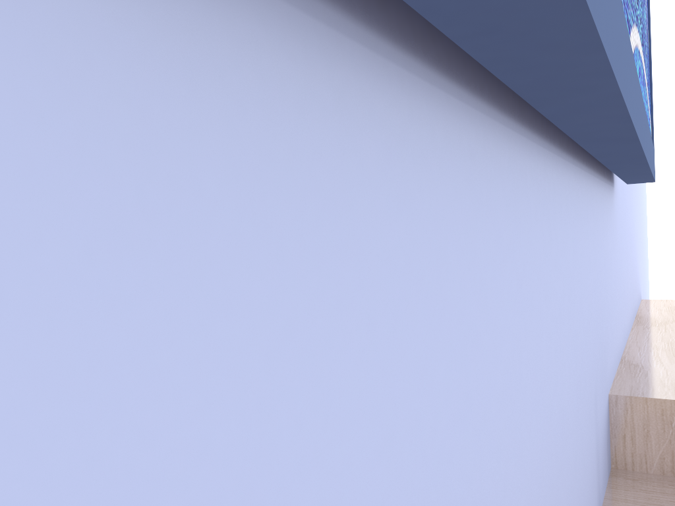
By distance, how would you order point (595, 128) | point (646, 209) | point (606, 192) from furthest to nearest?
point (646, 209) → point (606, 192) → point (595, 128)

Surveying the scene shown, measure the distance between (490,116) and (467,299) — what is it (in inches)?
4.8

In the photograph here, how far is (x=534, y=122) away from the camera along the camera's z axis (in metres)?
0.48

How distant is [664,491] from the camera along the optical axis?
34.1 inches

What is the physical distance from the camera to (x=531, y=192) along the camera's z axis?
1.51 ft

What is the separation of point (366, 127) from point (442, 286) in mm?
97

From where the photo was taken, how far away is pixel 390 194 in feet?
0.74

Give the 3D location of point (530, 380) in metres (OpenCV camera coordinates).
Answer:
(0.15, 0.10, 0.44)

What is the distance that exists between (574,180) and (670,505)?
51 centimetres

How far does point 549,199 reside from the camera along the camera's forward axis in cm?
53

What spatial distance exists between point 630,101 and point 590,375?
45cm

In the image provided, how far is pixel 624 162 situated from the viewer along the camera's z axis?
72 cm

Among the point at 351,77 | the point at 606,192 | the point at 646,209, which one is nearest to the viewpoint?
the point at 351,77

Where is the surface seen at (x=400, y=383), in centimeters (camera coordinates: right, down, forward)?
(2, 5, 23)

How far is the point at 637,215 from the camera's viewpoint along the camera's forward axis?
1987 mm

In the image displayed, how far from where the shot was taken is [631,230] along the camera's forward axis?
163 cm

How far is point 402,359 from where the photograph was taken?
0.23 metres

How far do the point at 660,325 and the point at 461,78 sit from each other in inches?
58.8

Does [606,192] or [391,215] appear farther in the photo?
[606,192]

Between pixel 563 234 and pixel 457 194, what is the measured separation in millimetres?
341

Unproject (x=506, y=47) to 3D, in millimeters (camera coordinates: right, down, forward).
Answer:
(68, -83, 236)

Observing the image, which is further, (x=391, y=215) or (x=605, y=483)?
(x=605, y=483)

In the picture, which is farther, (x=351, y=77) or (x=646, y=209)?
(x=646, y=209)
